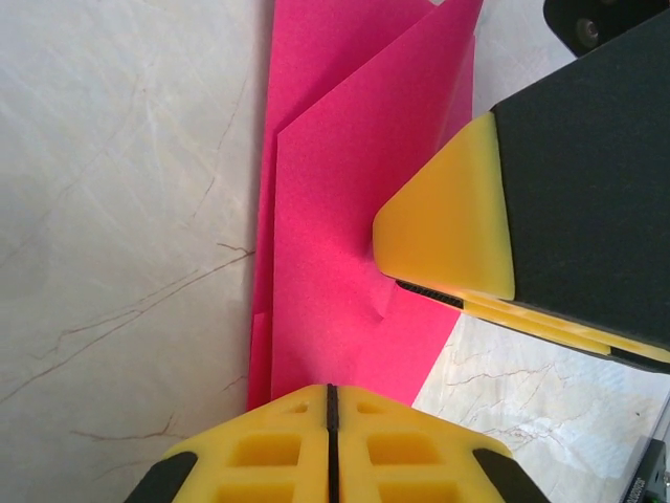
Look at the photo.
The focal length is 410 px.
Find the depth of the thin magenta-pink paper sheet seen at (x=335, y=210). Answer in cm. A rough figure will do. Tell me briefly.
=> 10 cm from the camera.
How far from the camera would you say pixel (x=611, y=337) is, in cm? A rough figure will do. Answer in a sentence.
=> The camera is 7 cm from pixel (x=611, y=337).
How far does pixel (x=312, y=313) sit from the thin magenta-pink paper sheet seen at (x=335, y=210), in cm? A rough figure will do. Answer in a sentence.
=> They're about 3 cm apart.
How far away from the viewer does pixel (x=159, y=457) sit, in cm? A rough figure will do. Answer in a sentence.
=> Its depth is about 8 cm.
